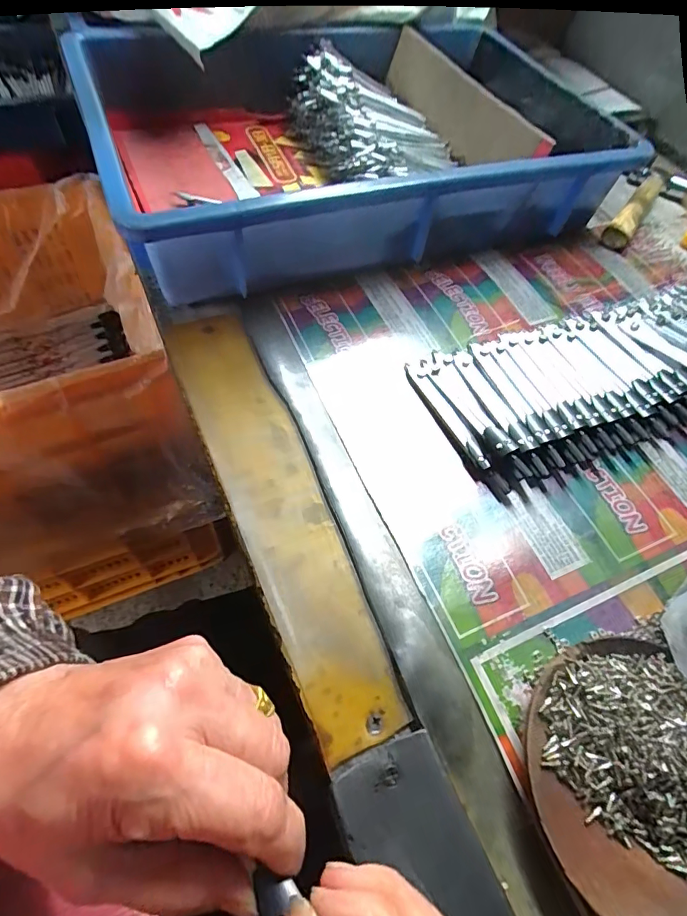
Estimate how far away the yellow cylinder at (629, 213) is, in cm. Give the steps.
Endpoints: (662, 175), (607, 248)
Actual span ≈ 9.1 cm
Span in the image = √((662 - 607)² + (248 - 175)²) = 91 px
Focal length ≈ 460 px
Distance = focal length · actual span / span in the image = 460 · 9.1 / 91 = 46.0 cm
